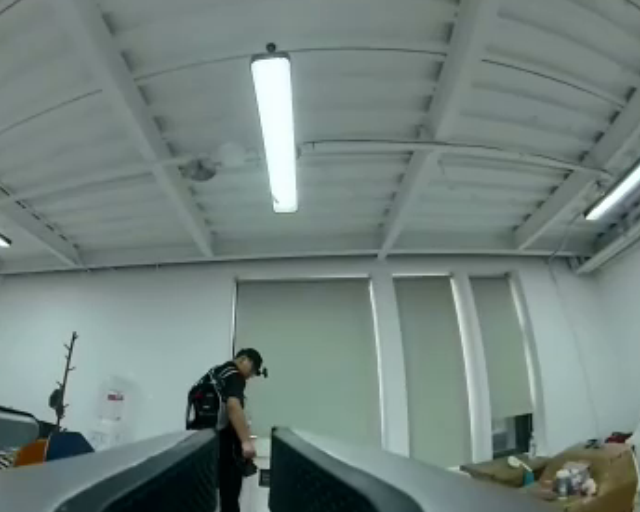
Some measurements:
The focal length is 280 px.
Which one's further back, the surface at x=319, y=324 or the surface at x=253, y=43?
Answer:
surface at x=319, y=324
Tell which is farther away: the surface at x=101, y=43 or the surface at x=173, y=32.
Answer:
surface at x=173, y=32
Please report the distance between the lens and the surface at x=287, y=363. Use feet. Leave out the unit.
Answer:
9.1
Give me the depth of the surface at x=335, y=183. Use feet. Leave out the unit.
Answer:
8.0
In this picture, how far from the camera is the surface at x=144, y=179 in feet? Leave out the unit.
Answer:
6.7
